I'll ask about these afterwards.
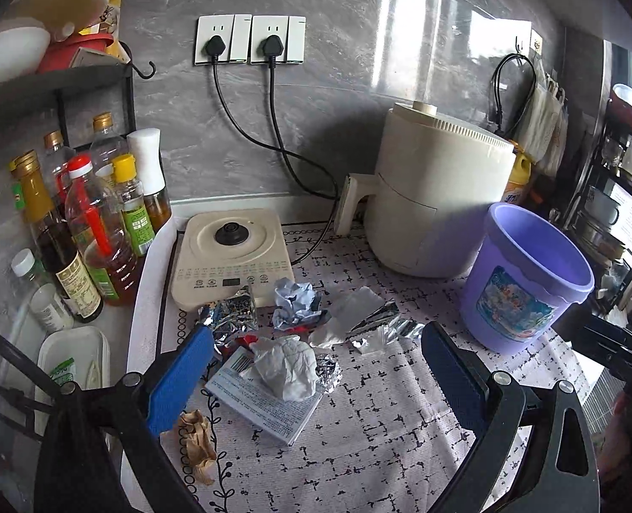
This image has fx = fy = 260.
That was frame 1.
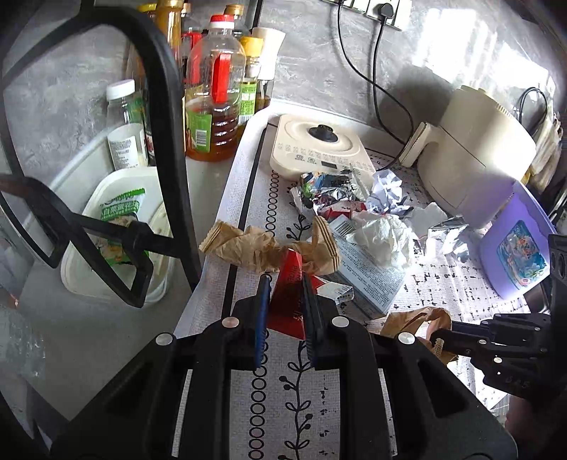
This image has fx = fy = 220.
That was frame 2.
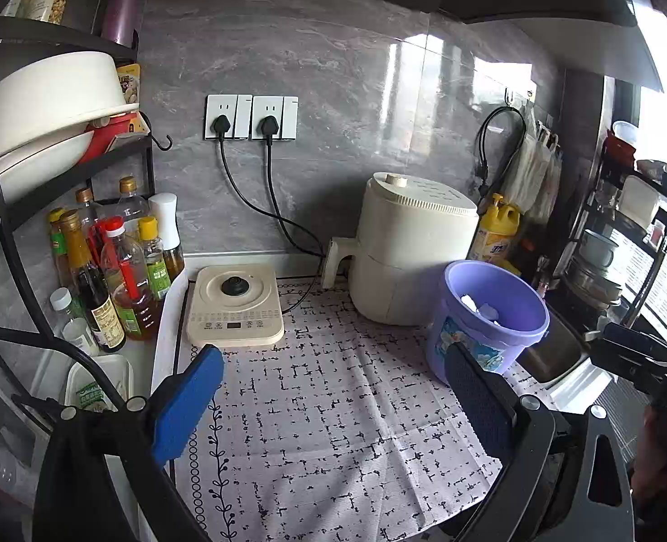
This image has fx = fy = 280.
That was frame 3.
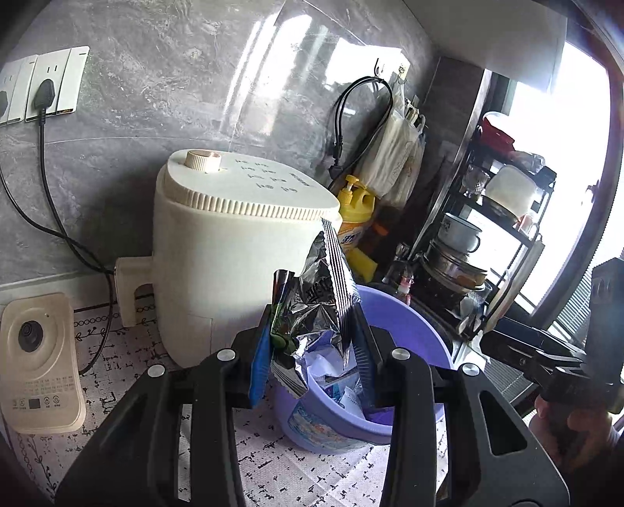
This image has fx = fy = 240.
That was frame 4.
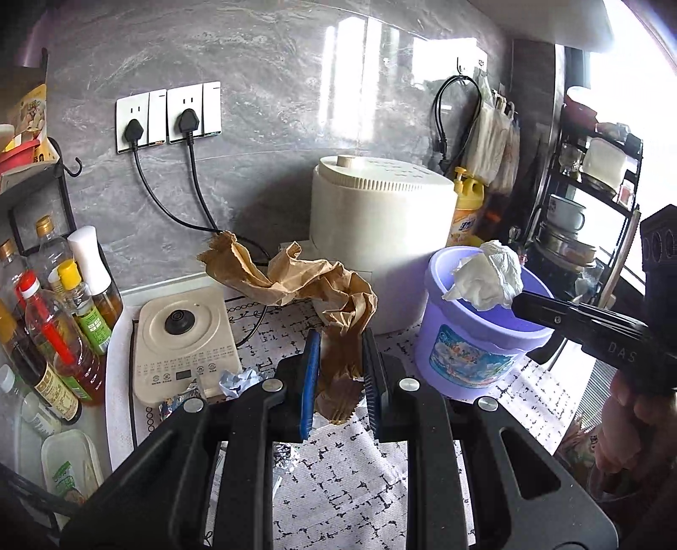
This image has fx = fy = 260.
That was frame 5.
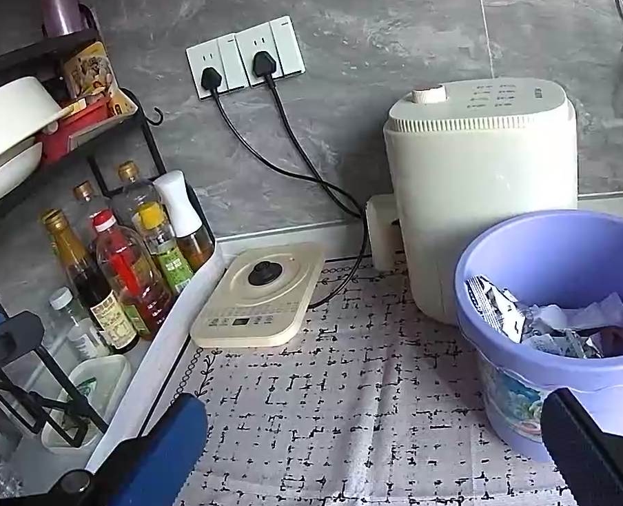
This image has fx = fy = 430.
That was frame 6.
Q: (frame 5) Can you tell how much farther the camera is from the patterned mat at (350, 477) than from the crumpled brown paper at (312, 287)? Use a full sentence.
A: With the crumpled brown paper at (312, 287) set to zero depth, the patterned mat at (350, 477) sits at 11 centimetres.
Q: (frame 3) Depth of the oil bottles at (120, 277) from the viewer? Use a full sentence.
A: The oil bottles at (120, 277) sit 33 centimetres from the camera.
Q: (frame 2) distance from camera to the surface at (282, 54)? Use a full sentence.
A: The distance from the camera to the surface at (282, 54) is 33 centimetres.
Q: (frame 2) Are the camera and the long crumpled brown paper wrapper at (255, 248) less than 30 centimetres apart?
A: Yes.
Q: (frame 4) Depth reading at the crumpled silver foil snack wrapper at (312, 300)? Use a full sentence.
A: The depth at the crumpled silver foil snack wrapper at (312, 300) is 11 centimetres.
